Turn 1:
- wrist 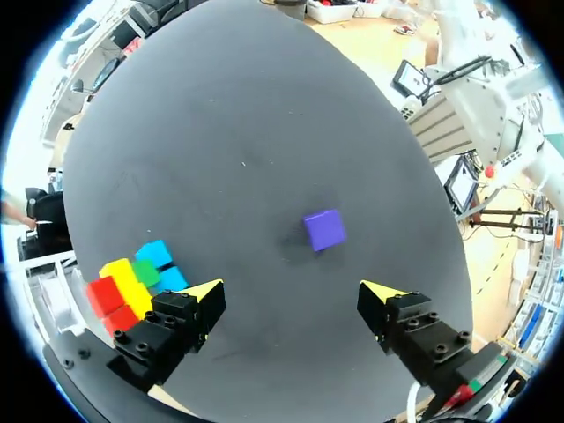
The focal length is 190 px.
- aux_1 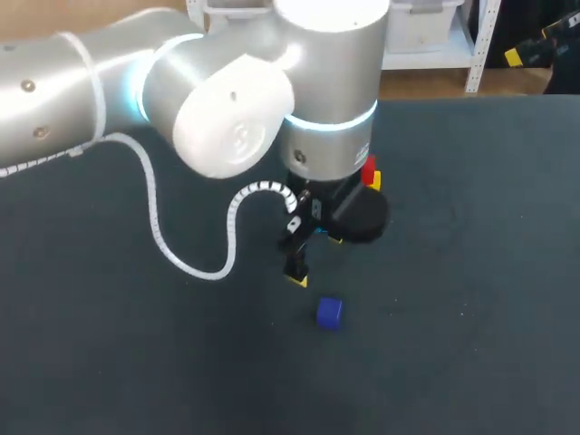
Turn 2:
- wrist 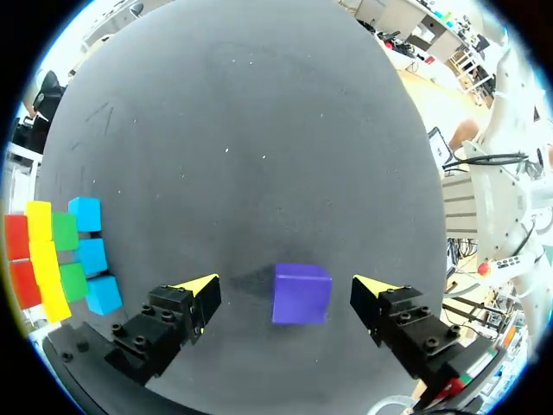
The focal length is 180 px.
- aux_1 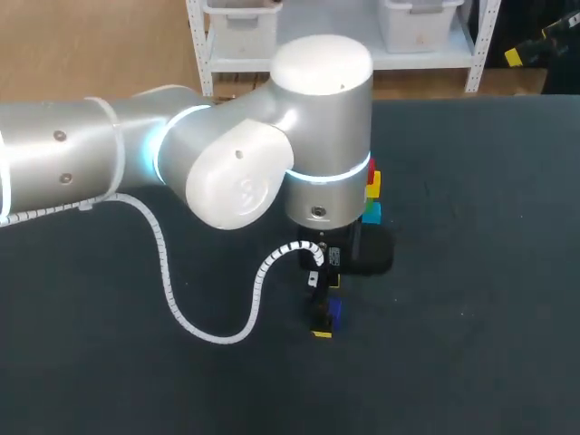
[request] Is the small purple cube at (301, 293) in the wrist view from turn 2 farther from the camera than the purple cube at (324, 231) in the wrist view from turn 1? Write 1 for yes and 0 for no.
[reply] 0
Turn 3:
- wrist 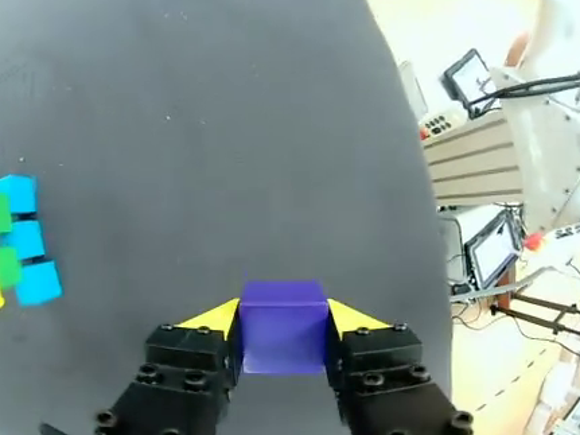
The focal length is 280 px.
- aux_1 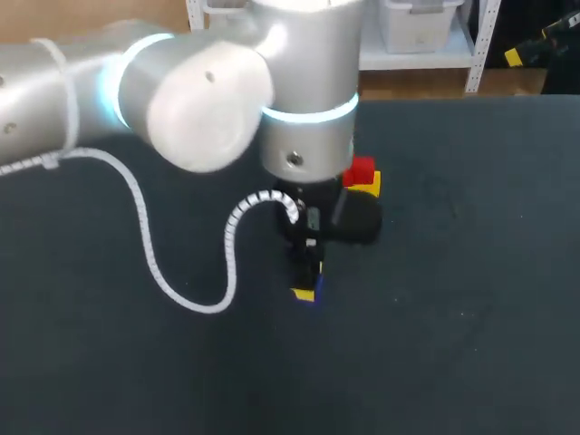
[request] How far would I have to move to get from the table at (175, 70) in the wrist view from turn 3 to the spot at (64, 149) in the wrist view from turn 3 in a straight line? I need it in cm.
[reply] 11.3
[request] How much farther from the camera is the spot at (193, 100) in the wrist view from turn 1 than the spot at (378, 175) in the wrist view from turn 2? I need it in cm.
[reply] 5.8
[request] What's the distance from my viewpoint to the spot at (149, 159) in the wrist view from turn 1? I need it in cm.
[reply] 18.8
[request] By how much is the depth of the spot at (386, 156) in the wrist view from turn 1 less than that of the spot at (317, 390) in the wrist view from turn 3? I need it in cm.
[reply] 3.1
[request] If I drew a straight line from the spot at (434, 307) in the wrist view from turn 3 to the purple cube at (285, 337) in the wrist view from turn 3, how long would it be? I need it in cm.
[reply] 18.8
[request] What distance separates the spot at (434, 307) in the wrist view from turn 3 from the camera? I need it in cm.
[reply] 22.8
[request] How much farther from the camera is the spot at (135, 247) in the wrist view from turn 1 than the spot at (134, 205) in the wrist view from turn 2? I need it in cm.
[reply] 8.3
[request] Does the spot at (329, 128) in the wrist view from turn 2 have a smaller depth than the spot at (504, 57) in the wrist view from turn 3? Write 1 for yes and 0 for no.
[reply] 1
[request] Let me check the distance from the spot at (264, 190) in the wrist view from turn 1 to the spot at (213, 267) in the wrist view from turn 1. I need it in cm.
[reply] 10.2
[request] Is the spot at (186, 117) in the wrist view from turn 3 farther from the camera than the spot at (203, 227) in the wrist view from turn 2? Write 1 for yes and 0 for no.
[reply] 1
